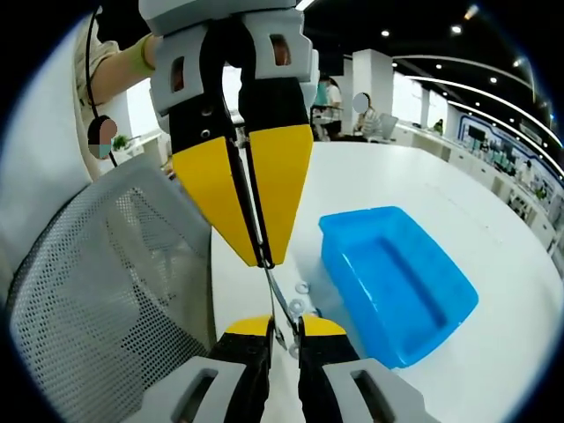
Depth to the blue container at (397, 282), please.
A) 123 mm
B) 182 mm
B
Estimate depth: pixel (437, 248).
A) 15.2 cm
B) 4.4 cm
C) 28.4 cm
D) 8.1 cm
A
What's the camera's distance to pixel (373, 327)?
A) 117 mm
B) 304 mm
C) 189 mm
A
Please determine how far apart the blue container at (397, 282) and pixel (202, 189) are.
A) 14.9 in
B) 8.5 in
B
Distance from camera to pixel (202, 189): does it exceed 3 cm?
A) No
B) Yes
B
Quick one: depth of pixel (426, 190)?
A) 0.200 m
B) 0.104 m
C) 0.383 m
C
